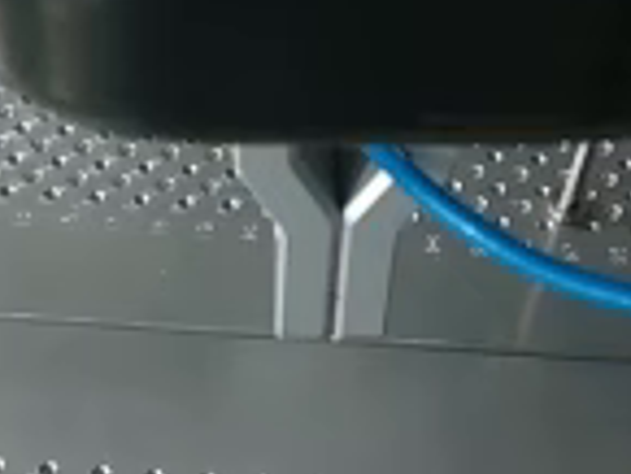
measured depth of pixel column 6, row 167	59.0 cm
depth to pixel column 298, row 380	52.6 cm
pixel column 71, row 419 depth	50.7 cm
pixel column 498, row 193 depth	60.3 cm
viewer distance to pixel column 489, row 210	59.5 cm
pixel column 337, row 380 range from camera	52.8 cm
